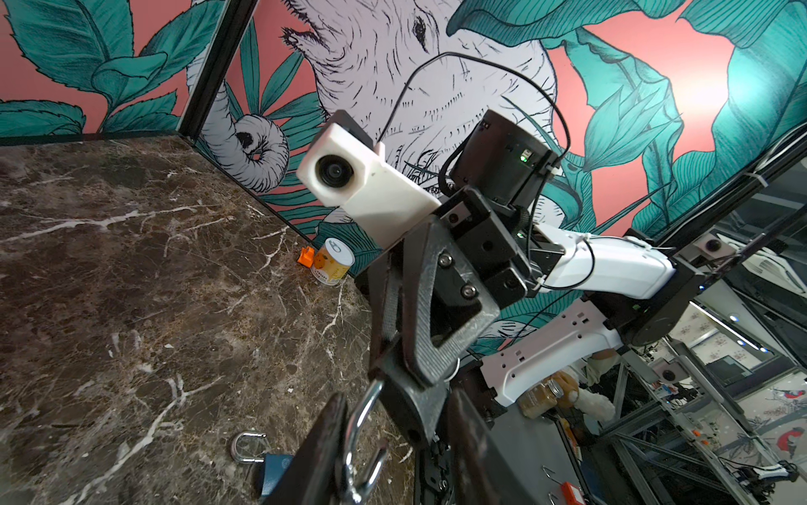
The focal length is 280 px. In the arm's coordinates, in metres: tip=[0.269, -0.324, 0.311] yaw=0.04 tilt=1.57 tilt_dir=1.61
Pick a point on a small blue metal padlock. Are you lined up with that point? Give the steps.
Small blue metal padlock: at (275, 461)
Going straight down, the gripper lands: below the picture
Gap right in the picture ≈ 0.048 m
Gap up in the picture ≈ 0.121 m
Picture right, in the arm's axes = (cos(yaw), sin(yaw)) = (cos(0.04), sin(0.04)) = (0.999, 0.040)
Picture up, in the arm's axes = (-sin(yaw), cos(yaw)) = (-0.040, 0.999)
Move = gap right × picture right + gap up × picture up = 0.048 × (0.999, 0.040) + 0.121 × (-0.040, 0.999) = (0.043, 0.123) m
Goal = tip + move = (0.269, -0.324) + (0.043, 0.123) = (0.312, -0.201) m
Length of the move = √(0.043² + 0.123²) = 0.130 m
Lined up (within 0.02 m)? 0.130 ≥ 0.02, so no
